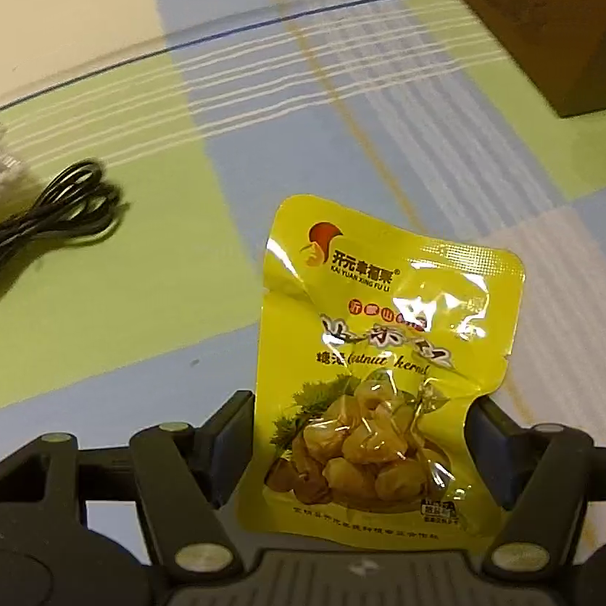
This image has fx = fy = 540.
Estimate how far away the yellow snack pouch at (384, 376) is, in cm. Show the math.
Actual size ≈ 6.8 cm
Opposite edges: (258, 363), (495, 388)
Apparent size = √((495 - 258)² + (388 - 363)²) = 238 px
Distance = focal length · actual size / apparent size = 540 · 6.8 / 238 = 15.4 cm
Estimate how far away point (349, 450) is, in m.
0.139
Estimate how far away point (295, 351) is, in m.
0.152
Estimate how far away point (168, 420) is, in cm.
17.9
